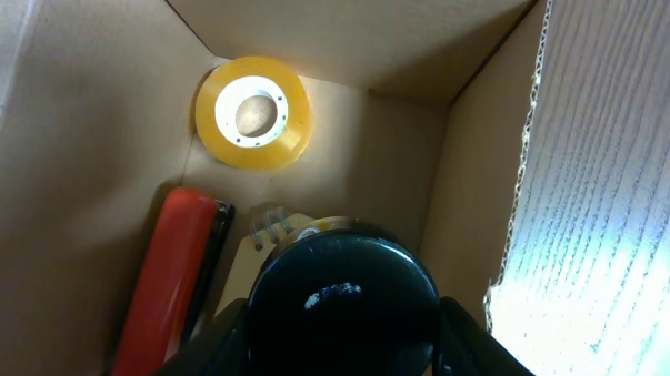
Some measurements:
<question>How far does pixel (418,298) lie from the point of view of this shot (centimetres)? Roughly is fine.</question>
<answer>8 centimetres</answer>
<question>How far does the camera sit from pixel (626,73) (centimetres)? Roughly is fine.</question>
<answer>19 centimetres</answer>
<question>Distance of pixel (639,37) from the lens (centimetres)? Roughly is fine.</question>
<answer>19 centimetres</answer>
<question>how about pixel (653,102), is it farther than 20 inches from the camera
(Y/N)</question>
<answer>N</answer>
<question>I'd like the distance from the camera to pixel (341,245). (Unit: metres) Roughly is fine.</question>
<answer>0.08 metres</answer>
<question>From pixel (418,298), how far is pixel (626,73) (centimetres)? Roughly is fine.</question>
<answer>19 centimetres</answer>
